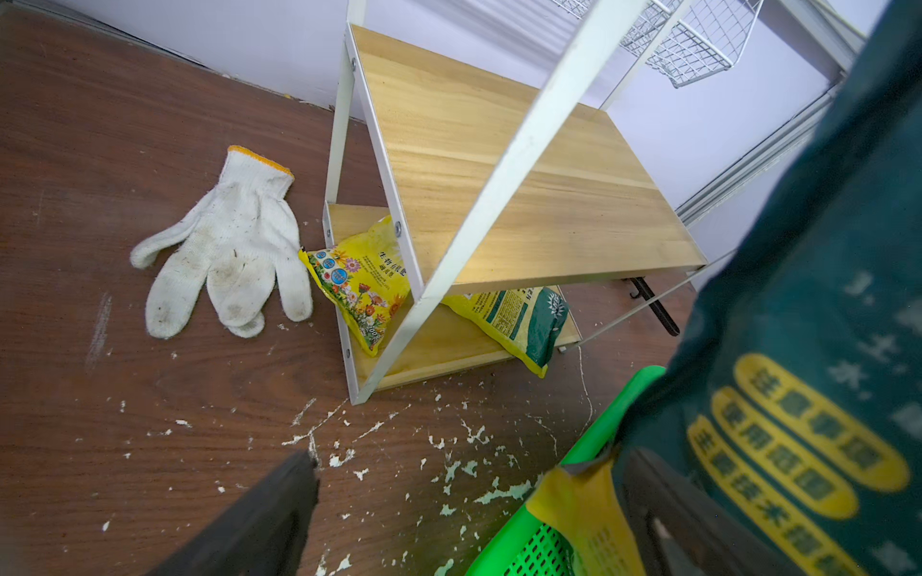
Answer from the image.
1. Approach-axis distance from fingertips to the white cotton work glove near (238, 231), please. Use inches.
9.4 inches
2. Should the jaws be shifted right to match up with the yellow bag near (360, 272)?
no
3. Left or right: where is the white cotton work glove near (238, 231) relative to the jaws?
left
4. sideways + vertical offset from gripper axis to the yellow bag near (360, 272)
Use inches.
left by 3.8 inches, down by 1.5 inches
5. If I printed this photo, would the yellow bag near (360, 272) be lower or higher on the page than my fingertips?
higher
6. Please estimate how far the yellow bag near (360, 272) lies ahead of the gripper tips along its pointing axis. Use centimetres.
20.9 centimetres
